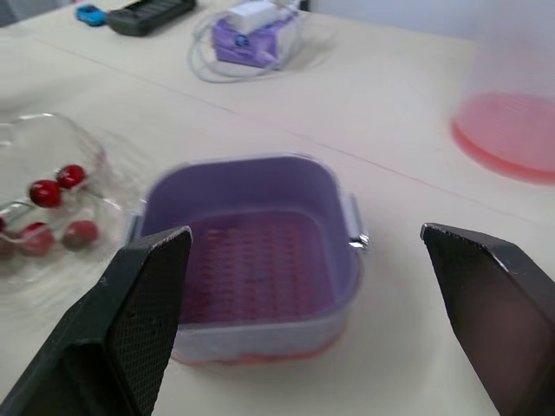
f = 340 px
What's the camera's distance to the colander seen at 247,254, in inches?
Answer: That's 11.3 in.
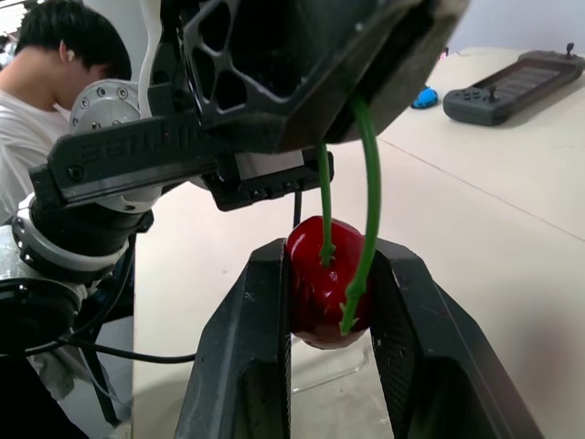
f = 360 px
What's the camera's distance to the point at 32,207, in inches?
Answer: That's 8.6 in.
